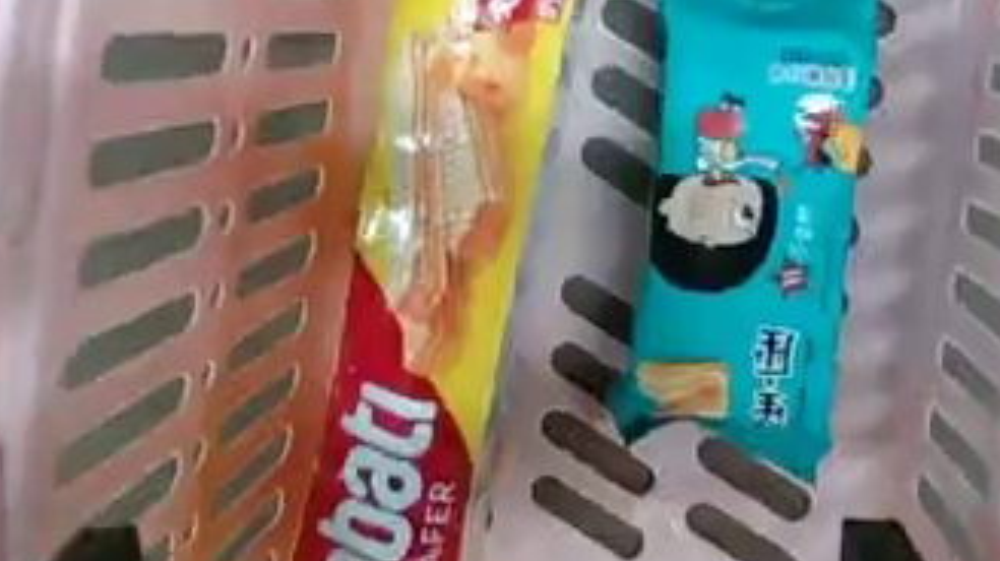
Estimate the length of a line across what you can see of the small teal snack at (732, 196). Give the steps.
Real span ≈ 4.5 cm
Edges: (654, 188), (851, 209)
Span in the image = √((851 - 654)² + (209 - 188)²) = 198 px
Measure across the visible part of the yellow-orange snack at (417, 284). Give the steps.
Real span ≈ 2.9 cm
Edges: (352, 272), (510, 302)
Span in the image = √((510 - 352)² + (302 - 272)²) = 161 px
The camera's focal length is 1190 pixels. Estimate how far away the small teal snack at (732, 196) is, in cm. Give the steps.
Distance from the camera = focal length × real span / span in the image = 1190 × 4.5 / 198 = 27.0 cm
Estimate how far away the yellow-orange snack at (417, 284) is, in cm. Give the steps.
Distance from the camera = focal length × real span / span in the image = 1190 × 2.9 / 161 = 21.4 cm
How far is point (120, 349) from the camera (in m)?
0.202
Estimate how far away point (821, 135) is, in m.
0.265
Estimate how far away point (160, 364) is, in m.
0.218
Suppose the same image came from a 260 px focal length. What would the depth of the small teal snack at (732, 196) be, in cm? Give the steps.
Distance from the camera = focal length × real span / span in the image = 260 × 4.5 / 198 = 5.9 cm
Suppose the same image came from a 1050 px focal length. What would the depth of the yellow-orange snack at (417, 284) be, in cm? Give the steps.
Distance from the camera = focal length × real span / span in the image = 1050 × 2.9 / 161 = 18.9 cm
